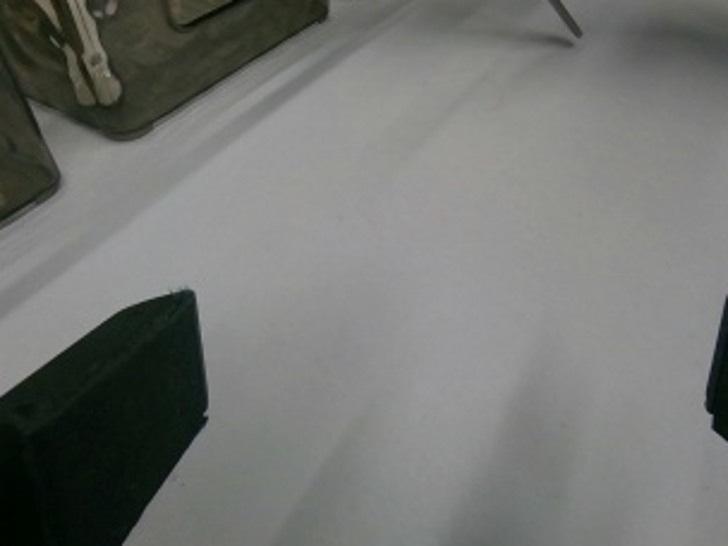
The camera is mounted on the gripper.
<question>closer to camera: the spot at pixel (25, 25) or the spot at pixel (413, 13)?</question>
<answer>spot at pixel (25, 25)</answer>
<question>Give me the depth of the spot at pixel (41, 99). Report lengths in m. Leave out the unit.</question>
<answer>0.218</answer>
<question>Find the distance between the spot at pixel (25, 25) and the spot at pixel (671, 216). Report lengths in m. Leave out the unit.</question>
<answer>0.250</answer>
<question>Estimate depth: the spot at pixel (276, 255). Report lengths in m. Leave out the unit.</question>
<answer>0.177</answer>
